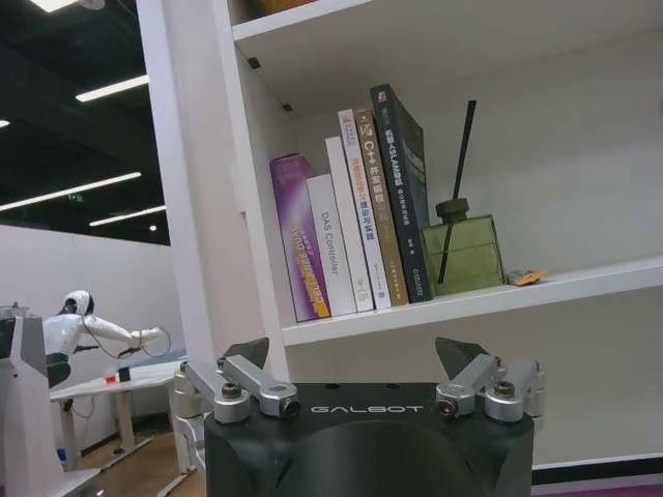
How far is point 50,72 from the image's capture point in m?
4.271

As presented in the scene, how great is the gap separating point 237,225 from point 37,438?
88.99 inches

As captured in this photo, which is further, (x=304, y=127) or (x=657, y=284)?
(x=304, y=127)

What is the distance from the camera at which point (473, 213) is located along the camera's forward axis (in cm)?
63.1

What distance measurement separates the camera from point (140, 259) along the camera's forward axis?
5.147 m

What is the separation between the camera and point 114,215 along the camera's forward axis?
651.8 cm

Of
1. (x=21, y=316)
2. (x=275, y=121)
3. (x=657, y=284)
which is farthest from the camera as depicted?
(x=21, y=316)

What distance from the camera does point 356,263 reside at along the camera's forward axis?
47.3 cm

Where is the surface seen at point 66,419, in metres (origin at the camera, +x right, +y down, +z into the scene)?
(-2.023, 1.280, 3.079)

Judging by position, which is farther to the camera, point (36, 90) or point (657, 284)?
point (36, 90)

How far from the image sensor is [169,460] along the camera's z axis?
3.262 m

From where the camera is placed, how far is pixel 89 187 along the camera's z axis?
6560mm

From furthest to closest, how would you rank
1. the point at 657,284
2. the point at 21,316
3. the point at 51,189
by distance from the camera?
1. the point at 51,189
2. the point at 21,316
3. the point at 657,284

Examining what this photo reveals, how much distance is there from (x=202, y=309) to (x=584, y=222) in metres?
0.628

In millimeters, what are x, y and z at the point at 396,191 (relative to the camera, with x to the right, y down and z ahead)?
(74, -71, 469)

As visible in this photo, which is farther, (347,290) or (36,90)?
(36,90)

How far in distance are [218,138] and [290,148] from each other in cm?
18.0

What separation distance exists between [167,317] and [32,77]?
9.823ft

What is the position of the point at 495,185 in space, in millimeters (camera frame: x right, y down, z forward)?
(254, -104, 627)

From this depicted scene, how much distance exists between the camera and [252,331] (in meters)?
0.698

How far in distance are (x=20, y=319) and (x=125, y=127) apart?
12.236 ft

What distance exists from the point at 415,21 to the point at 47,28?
4.586 meters

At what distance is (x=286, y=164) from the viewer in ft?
1.645
